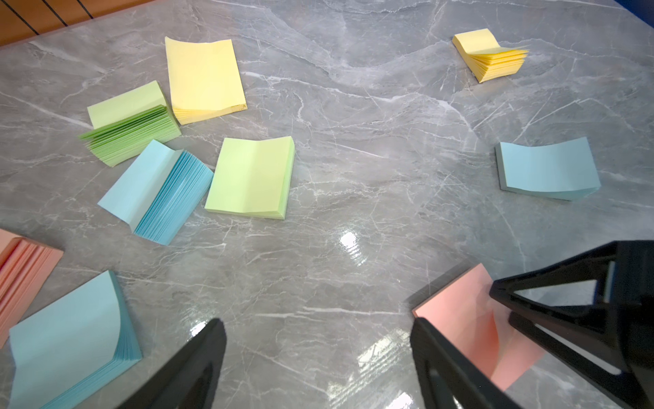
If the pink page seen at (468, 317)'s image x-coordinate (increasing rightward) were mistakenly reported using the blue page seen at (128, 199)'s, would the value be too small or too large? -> too small
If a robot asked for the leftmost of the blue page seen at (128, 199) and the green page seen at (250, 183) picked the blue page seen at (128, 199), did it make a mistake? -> no
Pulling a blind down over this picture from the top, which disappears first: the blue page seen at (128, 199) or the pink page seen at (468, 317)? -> the blue page
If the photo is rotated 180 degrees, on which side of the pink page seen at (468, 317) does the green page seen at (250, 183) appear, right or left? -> right
